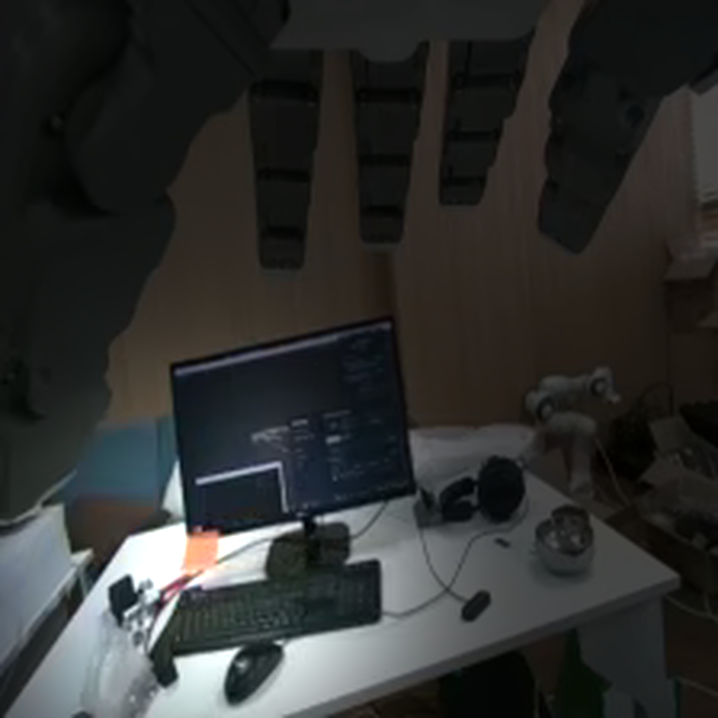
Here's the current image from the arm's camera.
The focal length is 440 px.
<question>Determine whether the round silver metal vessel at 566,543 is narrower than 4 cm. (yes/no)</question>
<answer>no</answer>
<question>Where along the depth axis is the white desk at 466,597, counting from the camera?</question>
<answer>82.0 cm</answer>
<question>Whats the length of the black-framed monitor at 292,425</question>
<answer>53.0 cm</answer>
